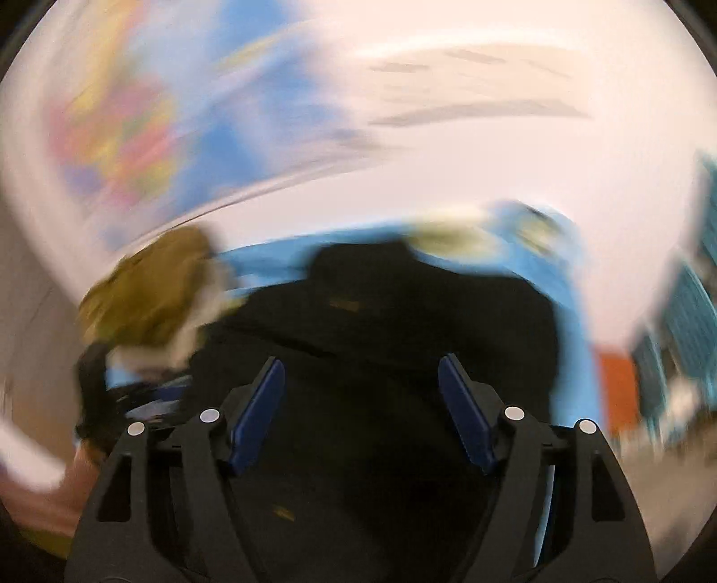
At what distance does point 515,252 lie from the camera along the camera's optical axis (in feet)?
1.085

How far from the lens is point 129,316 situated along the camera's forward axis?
0.346 meters

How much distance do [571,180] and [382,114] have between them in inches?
10.09

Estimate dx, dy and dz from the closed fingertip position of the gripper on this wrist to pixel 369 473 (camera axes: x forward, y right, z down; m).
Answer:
(0.077, 0.007, 0.124)

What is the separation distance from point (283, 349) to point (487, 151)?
1.141ft

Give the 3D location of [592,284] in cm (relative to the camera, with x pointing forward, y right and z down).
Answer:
(36.2, 40.6, -1.0)

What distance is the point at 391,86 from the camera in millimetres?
239

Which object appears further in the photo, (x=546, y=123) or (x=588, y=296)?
(x=588, y=296)

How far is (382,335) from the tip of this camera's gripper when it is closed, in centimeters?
17.6

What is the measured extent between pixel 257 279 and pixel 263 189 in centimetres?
19.3

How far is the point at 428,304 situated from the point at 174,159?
45.1 centimetres

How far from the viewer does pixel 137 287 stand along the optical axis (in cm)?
37.0

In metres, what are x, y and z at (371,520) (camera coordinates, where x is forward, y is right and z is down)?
(0.176, 0.010, 0.195)

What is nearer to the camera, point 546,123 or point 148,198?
point 546,123

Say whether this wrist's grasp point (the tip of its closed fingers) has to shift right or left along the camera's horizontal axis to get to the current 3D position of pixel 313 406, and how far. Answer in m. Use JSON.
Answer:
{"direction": "left", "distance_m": 0.049}

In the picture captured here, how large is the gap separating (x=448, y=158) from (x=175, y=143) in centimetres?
40.7

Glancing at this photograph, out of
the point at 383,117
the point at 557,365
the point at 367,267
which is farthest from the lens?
the point at 367,267

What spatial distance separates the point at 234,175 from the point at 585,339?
19.85 inches

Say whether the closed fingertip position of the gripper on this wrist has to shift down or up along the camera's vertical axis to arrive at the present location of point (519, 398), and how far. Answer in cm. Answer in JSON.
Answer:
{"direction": "down", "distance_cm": 5.9}

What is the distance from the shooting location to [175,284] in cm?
37.9

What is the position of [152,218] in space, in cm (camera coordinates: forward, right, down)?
(47.0, -45.1, -15.5)

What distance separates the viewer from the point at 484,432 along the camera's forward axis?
0.238 ft

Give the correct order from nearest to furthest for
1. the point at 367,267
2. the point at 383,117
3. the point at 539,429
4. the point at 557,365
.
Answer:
the point at 539,429 < the point at 557,365 < the point at 383,117 < the point at 367,267

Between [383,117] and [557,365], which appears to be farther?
[383,117]

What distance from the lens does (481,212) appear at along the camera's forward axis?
0.349m

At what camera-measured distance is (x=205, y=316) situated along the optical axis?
1.402 feet

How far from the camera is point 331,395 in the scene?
27.1cm
